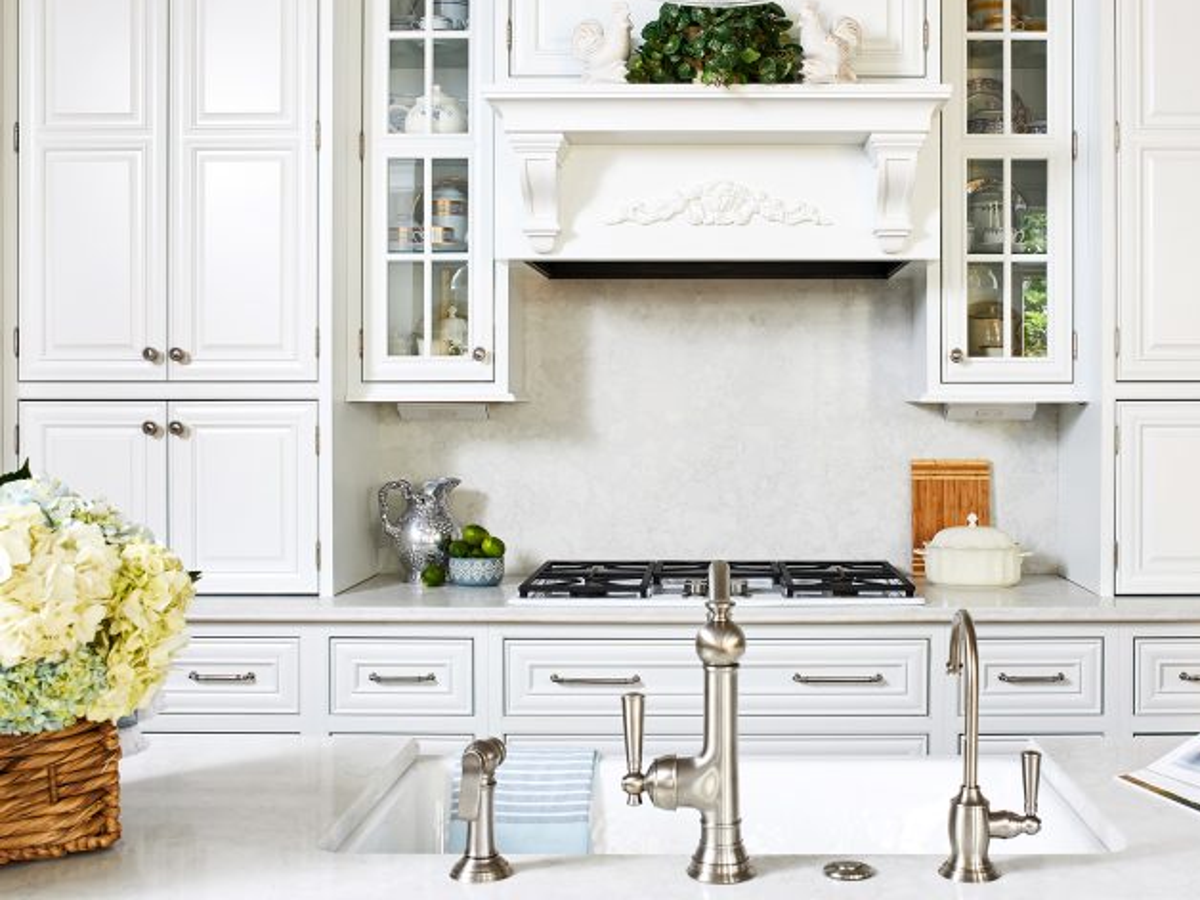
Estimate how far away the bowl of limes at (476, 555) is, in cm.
310.9
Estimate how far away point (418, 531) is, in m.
3.191
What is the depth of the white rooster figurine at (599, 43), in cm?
290.0
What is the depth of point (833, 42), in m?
2.898
